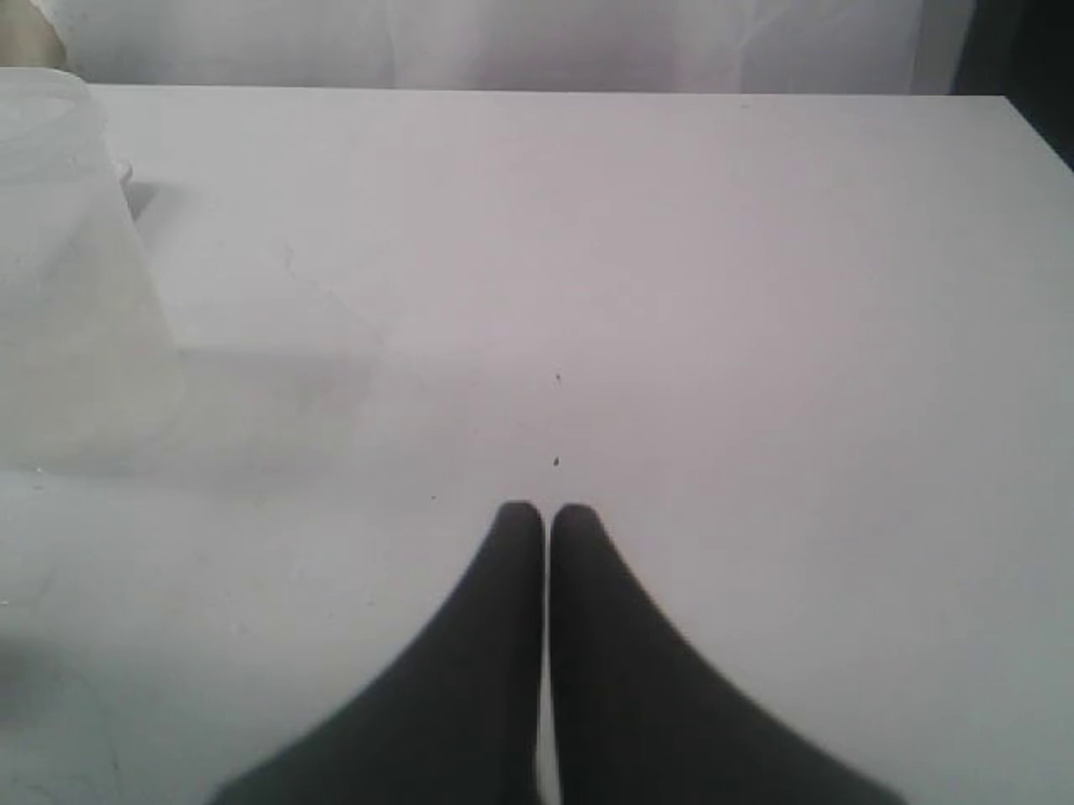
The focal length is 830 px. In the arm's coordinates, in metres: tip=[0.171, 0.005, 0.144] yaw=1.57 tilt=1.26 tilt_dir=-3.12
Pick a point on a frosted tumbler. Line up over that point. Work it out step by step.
Frosted tumbler: at (76, 270)
Where the gripper would land: below the picture
Offset right in the picture ≈ -0.171 m
Offset up in the picture ≈ 0.186 m
Picture right, in the arm's axes = (cos(yaw), sin(yaw)) = (cos(1.57), sin(1.57)) = (0.001, 1.000)
Picture up, in the arm's axes = (-sin(yaw), cos(yaw)) = (-1.000, 0.001)
Move = offset right × picture right + offset up × picture up = -0.171 × (0.001, 1.000) + 0.186 × (-1.000, 0.001) = (-0.186, -0.171) m
Target = tip + move = (0.171, 0.005) + (-0.186, -0.171) = (-0.015, -0.166) m
Length of the move = √((-0.186)² + (-0.171)²) = 0.253 m
Lined up before the move (within 0.02 m)? 0.253 ≥ 0.02, so no
